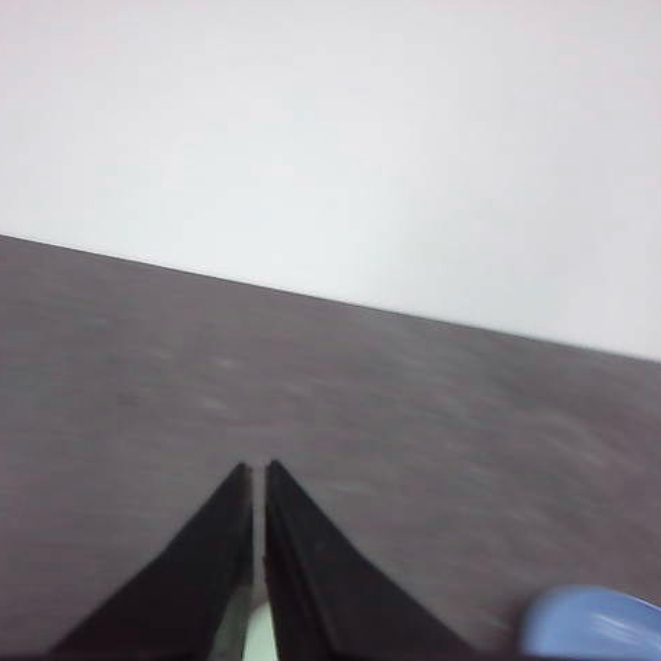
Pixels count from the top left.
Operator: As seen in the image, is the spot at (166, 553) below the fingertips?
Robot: Yes.
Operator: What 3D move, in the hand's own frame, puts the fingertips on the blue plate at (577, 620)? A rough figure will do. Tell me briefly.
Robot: Looks like 23 centimetres right, 28 centimetres down and 24 centimetres forward.
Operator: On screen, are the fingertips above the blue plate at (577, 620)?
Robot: Yes.
